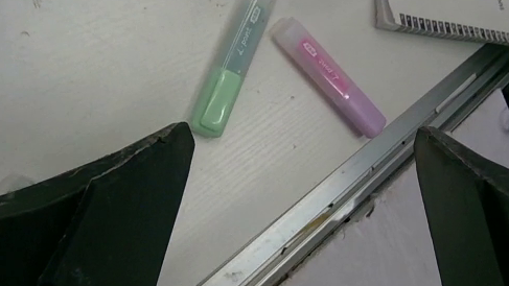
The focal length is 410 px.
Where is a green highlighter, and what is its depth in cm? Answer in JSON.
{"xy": [221, 90], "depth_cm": 27.3}
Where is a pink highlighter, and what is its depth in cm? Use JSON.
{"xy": [293, 38], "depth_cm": 30.9}
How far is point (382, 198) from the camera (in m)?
0.348
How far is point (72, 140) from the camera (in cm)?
24.1
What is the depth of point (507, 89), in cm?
44.7
